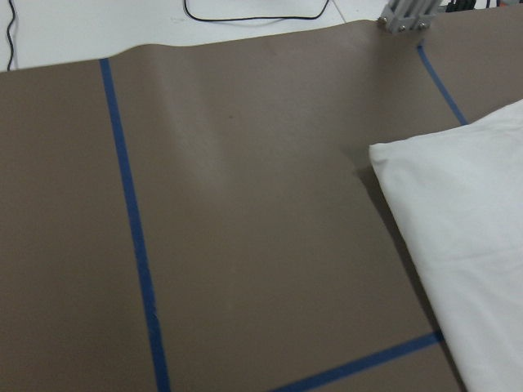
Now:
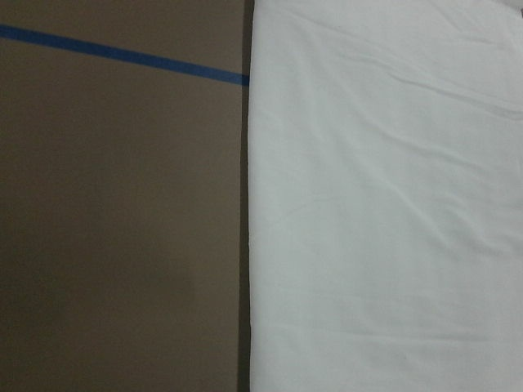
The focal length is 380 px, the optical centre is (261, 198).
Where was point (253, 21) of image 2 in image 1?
[423, 293]
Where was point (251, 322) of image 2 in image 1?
out of view
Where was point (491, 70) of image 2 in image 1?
out of view
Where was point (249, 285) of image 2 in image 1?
out of view
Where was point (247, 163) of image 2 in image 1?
out of view
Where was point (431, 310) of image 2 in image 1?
out of view
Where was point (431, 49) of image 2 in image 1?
out of view
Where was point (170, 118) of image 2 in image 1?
out of view
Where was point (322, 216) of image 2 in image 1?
out of view
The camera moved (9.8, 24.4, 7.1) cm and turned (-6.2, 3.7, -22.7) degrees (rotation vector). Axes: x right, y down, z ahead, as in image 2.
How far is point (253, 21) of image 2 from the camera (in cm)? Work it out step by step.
In image 1: (423, 293)
Lens distortion: small
Corrected for the turn = (423, 293) rotated by (6.2, -3.7, 22.7) degrees = (353, 297)
Parallax in y = 297 − 21 = 276 px
Pixels from centre = 297 − 198 = 99 px
Depth = (focal length × move down − pixels from centre × move ahead) ÷ parallax = (380 × 24.4 − 99 × 7.1) ÷ 276 = (9272 − 702.9) ÷ 276 = 8569.1 ÷ 276 = 31.0 cm
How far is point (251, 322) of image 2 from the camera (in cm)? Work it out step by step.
In image 1: out of view, so can't triangulate
Estimated depth ≈ 24.7 cm
